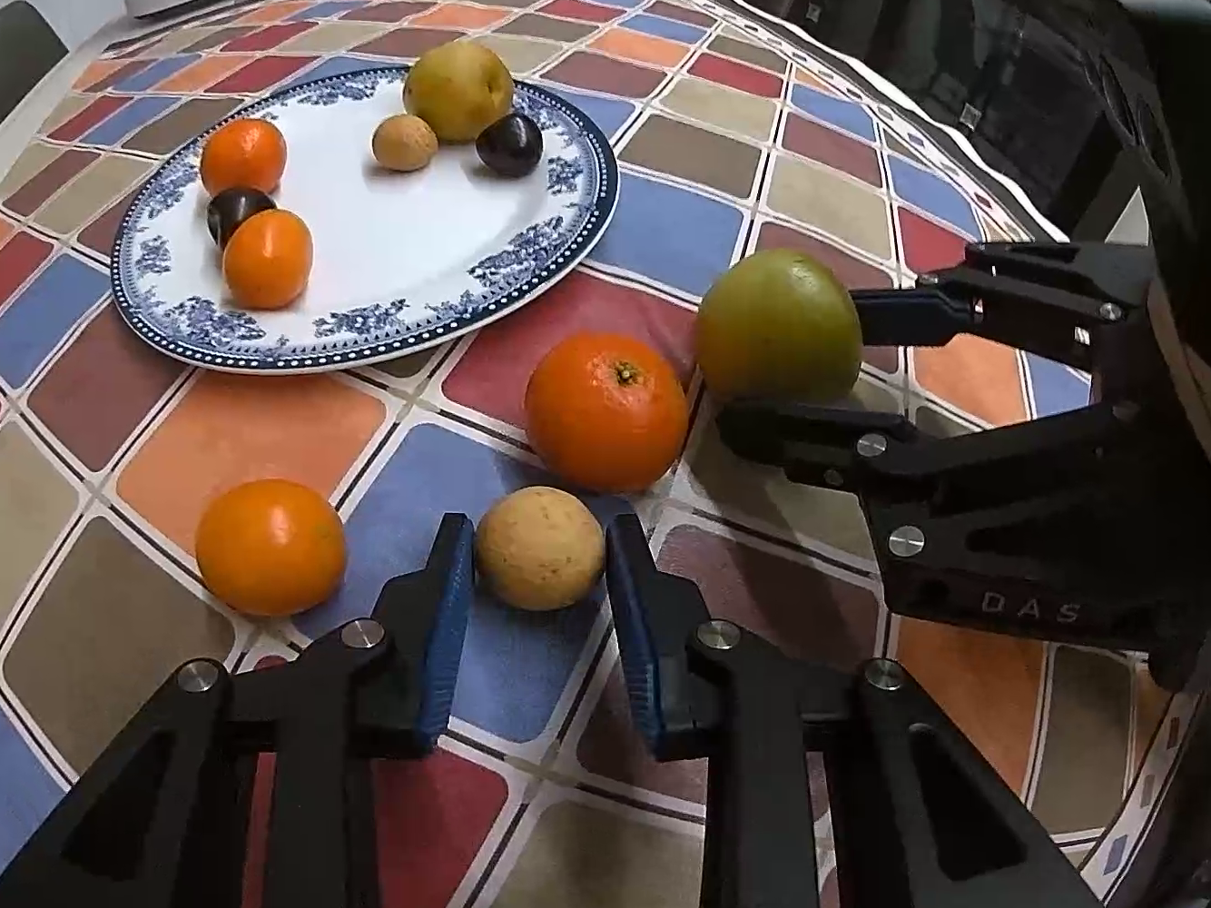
> Hey, how wide's the tan round fruit near (537, 544)? (Unit: cm)
About 2.6 centimetres.
> Which is nearest the camera out of the tan round fruit near (537, 544) and the blue-and-white plate near (421, 257)?
The tan round fruit.
